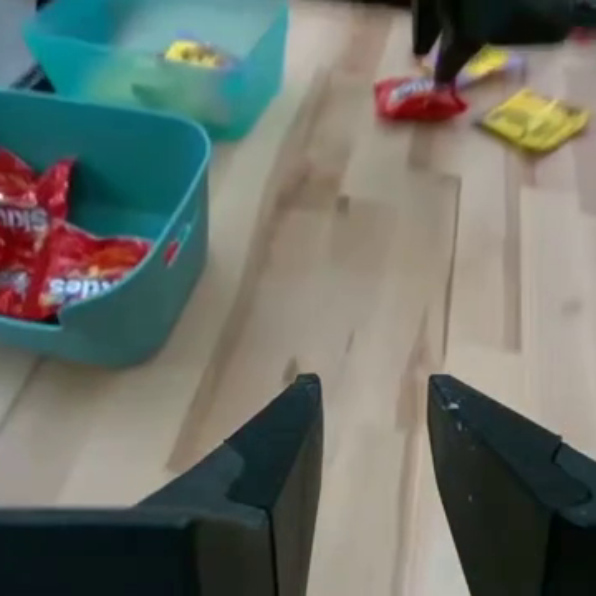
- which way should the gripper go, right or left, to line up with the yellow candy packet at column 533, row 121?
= right
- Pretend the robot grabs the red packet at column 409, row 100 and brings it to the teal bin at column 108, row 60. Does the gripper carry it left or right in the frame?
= left
